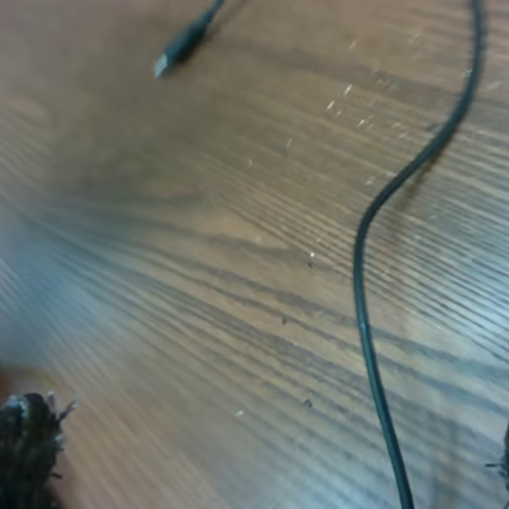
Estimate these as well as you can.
Operator: whats the distance gripper tips -> the black plug near (188, 40)
[cm]
Robot: 25.0
